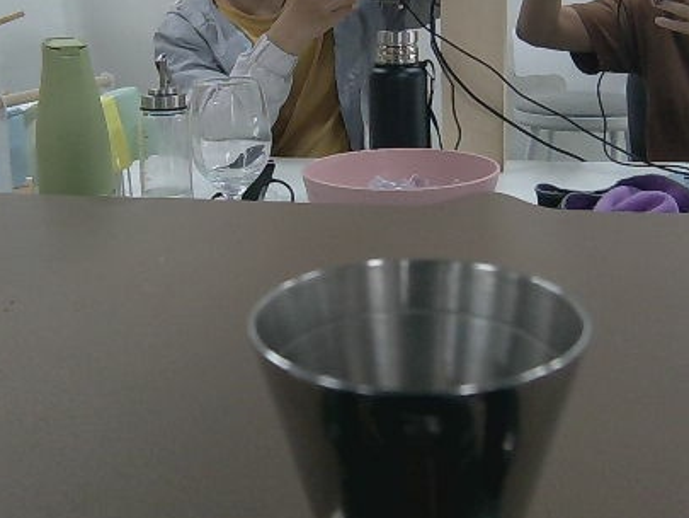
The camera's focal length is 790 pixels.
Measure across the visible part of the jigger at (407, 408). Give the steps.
Actual span: about 3.6 cm
Edges: (278, 408), (560, 408)
Span in the image = 560 - 278 = 282 px
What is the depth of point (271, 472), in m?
0.274
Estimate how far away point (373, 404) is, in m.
0.091
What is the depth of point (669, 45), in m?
1.491
